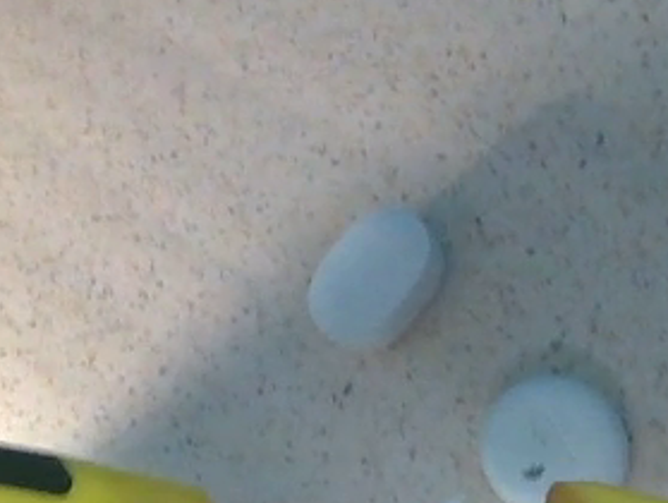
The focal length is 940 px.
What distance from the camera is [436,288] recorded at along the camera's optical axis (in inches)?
15.26

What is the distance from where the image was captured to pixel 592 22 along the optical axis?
1.305ft

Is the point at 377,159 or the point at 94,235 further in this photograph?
the point at 94,235

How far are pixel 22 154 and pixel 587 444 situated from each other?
0.357m

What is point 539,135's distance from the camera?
0.391m

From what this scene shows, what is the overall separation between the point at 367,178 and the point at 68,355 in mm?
175

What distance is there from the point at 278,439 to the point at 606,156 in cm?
17.5

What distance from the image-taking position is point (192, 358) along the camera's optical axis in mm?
429

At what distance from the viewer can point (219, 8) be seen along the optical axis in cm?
50.0

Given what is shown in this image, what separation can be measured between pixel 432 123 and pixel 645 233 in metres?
0.104

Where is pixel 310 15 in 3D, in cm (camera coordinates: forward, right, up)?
(46.9, -1.2, 12.0)

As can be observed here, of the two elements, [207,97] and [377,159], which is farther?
[207,97]

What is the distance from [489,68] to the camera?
0.412m

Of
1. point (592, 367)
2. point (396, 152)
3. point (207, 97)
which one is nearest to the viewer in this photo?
point (592, 367)

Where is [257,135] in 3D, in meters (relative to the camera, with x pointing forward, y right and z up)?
(0.458, -0.038, 0.057)

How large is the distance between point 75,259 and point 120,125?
7.8cm

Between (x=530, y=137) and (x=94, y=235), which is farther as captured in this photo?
(x=94, y=235)

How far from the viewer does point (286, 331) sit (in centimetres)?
41.2

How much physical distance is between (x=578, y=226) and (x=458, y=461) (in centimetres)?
10.0

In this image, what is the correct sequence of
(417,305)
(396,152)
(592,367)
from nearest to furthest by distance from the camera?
(592,367)
(417,305)
(396,152)

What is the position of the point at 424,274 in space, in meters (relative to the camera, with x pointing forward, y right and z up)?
(0.369, 0.035, -0.008)

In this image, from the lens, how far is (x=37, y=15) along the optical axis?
0.571 metres

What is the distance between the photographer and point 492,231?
38.6 centimetres
